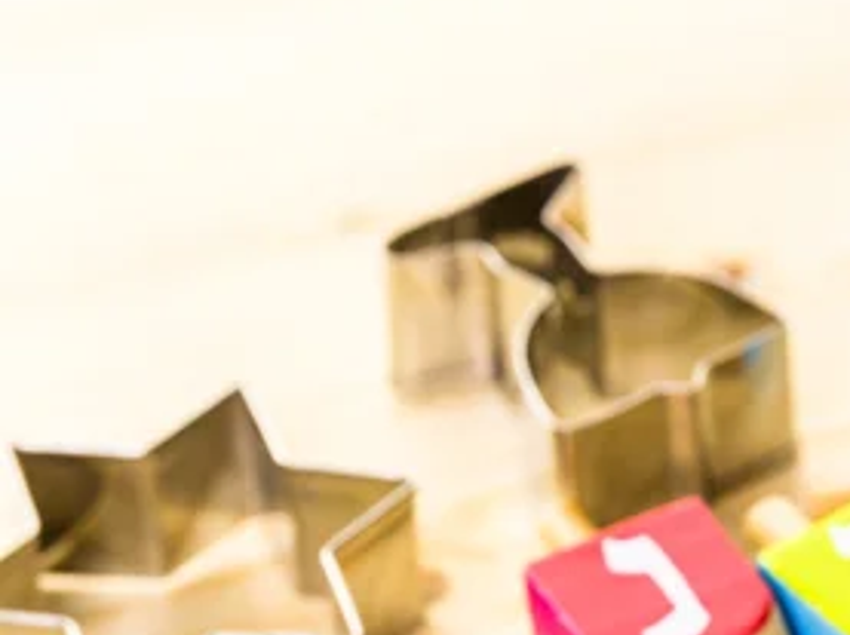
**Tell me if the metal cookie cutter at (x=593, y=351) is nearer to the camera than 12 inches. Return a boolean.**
false

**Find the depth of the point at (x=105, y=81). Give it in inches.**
It's roughly 23.3 inches from the lens.

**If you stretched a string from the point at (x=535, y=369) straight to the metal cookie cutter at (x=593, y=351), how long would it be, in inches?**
Roughly 0.6 inches.

